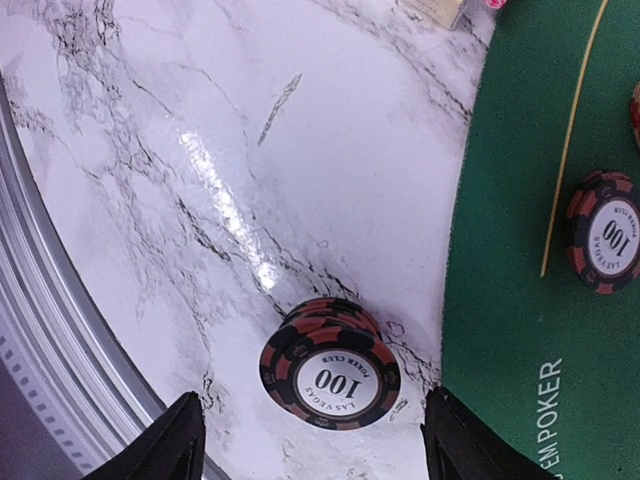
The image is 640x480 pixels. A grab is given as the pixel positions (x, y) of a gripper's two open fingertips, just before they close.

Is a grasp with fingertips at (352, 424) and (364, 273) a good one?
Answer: Yes

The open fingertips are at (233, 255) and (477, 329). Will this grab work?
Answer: No

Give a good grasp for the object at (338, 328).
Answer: [[243, 335], [426, 372]]

